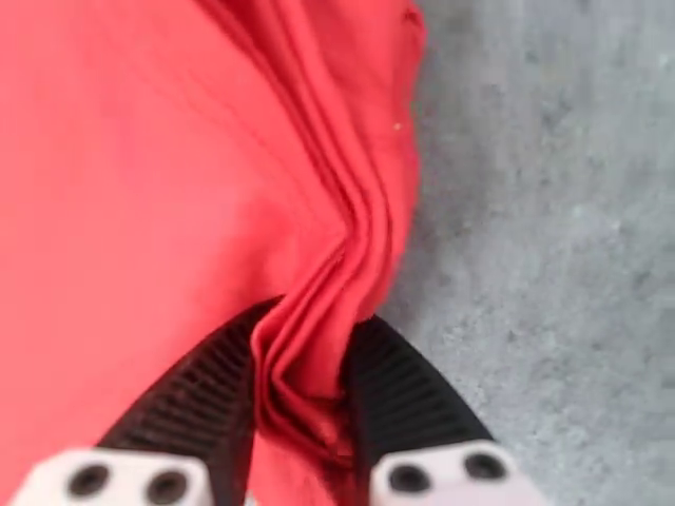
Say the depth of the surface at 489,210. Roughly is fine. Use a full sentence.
The range from the camera to the surface at 489,210 is 119 millimeters.

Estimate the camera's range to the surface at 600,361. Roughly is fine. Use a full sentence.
The camera is separated from the surface at 600,361 by 132 millimeters.

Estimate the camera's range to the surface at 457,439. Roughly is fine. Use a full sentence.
The surface at 457,439 lies at roughly 85 millimeters from the camera.

